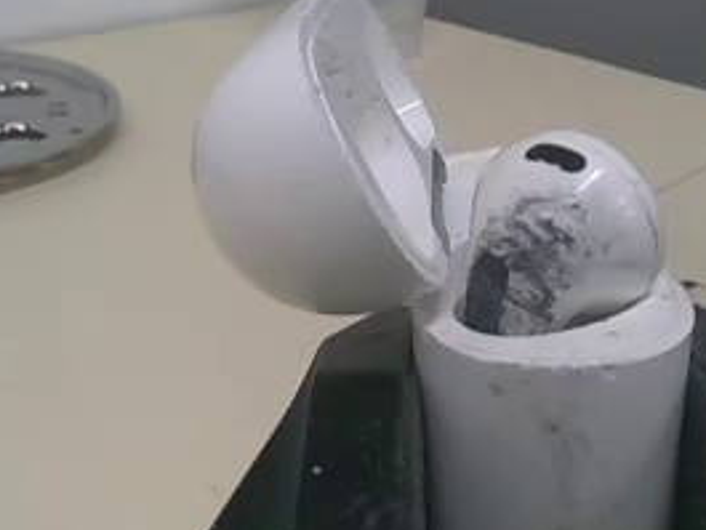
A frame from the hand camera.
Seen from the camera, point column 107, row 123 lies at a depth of 19.6 inches.
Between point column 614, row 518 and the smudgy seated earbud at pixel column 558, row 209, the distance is 0.9 inches.
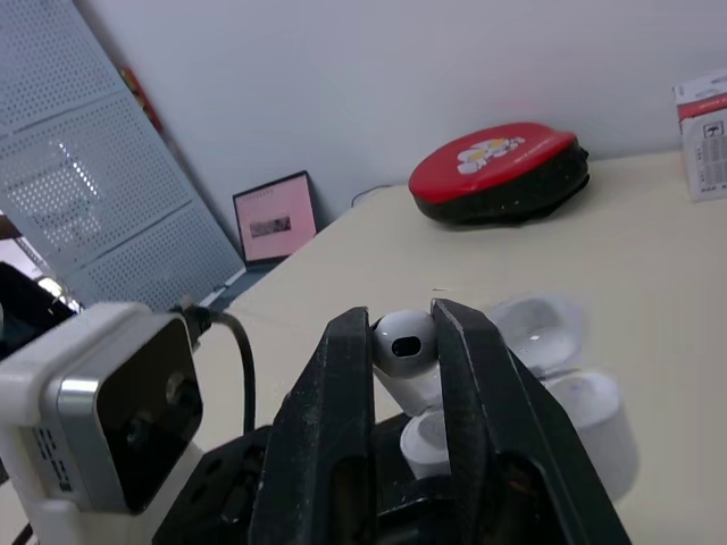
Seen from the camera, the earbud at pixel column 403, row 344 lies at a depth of 3.9 inches.
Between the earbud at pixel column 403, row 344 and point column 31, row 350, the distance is 4.0 inches.
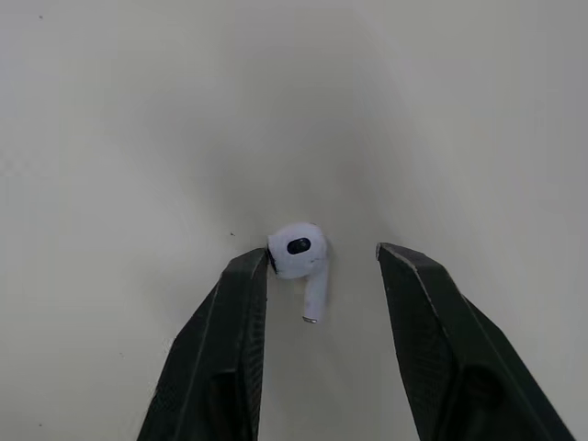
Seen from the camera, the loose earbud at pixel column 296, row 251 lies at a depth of 4.0 inches.
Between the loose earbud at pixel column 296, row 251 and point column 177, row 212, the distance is 1.3 inches.
